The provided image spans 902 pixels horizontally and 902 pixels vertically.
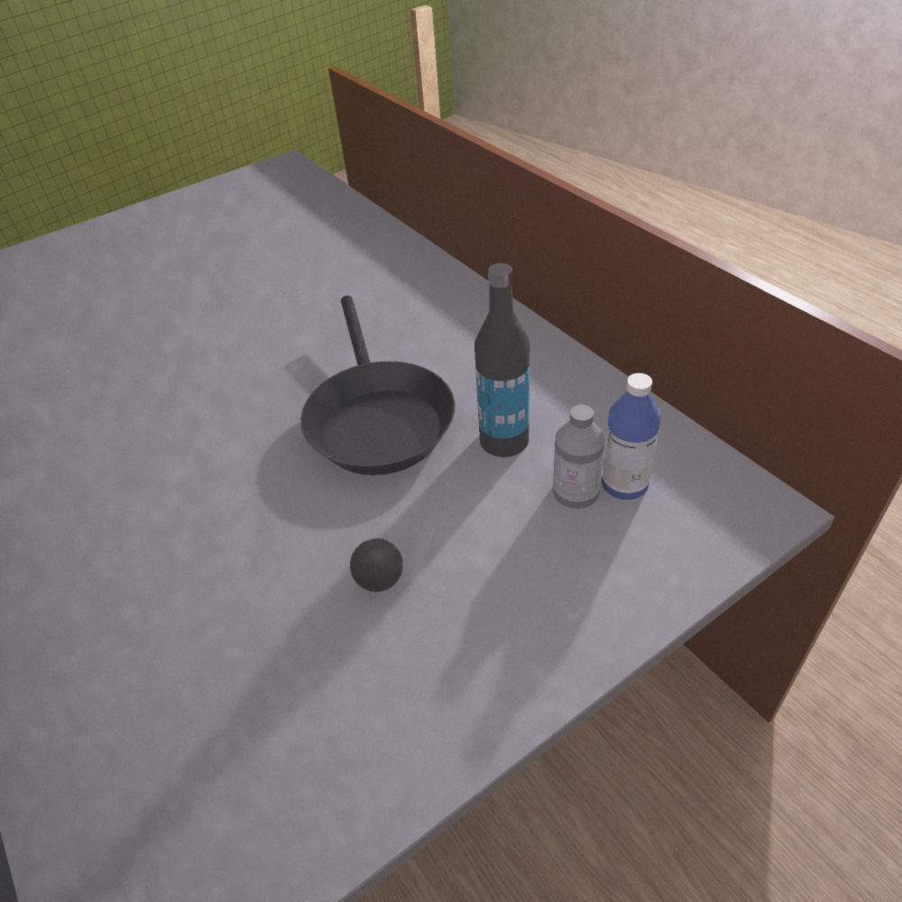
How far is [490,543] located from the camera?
3.329ft

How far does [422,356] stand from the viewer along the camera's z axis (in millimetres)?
1311

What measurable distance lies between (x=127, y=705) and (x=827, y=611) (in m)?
1.127

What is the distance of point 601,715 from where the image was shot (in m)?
1.659

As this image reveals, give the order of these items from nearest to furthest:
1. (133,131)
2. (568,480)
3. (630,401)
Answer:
1. (630,401)
2. (568,480)
3. (133,131)

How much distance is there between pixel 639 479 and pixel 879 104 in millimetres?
2440

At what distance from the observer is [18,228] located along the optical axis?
2.713 m

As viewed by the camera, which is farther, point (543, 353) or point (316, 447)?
point (543, 353)

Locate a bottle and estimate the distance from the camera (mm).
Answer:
[578,459], 976 mm

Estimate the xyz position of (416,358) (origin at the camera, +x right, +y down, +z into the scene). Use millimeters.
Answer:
(-61, -162, 1309)

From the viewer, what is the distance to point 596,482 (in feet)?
3.350

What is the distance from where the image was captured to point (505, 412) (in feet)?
3.482

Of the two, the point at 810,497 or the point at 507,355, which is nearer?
the point at 507,355

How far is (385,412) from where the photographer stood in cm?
120.9

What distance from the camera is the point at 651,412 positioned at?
0.955 metres

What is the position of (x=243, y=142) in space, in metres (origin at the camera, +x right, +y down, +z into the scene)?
(-0.896, -1.333, 3.227)

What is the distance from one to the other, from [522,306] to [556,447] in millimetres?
481

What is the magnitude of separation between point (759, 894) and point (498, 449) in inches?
39.99
